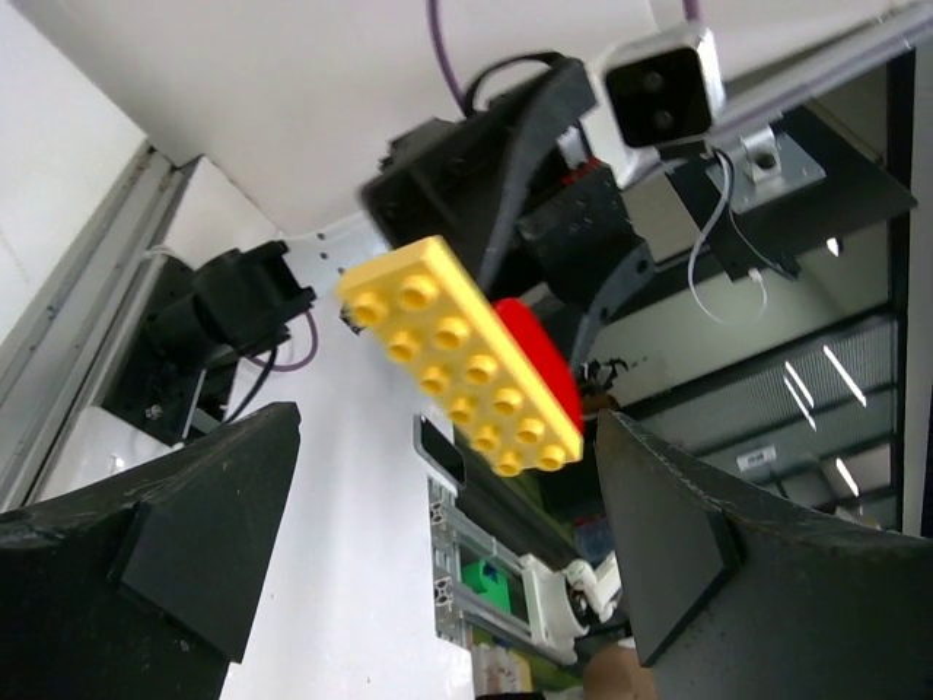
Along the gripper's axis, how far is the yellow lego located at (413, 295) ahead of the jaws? Roughly 27 mm.
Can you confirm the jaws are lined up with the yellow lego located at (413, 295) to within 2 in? Yes.
